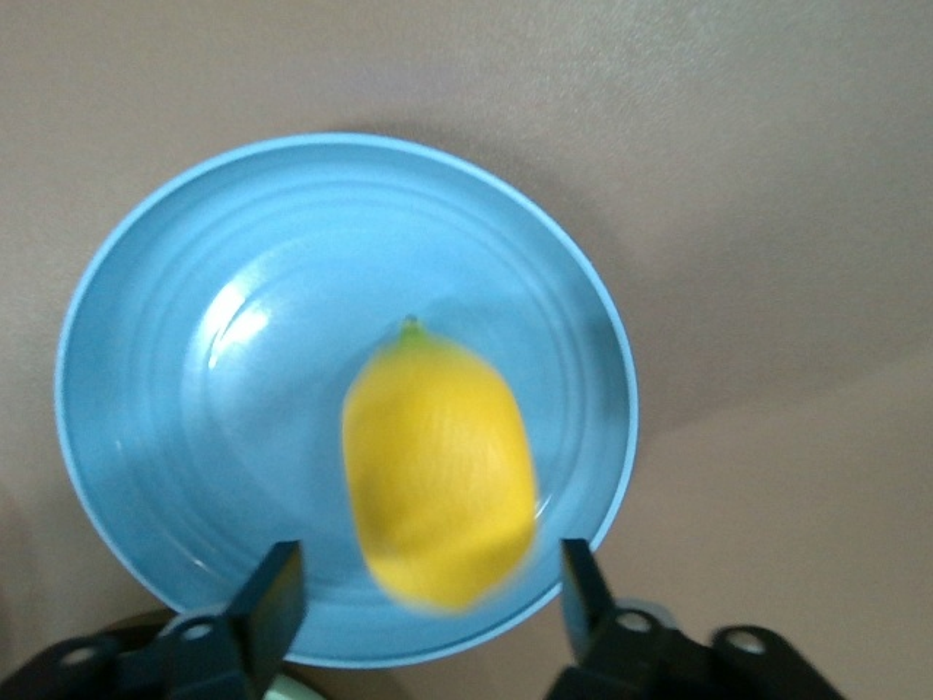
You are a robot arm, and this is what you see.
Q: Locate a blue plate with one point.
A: (175, 365)
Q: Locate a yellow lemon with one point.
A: (438, 489)
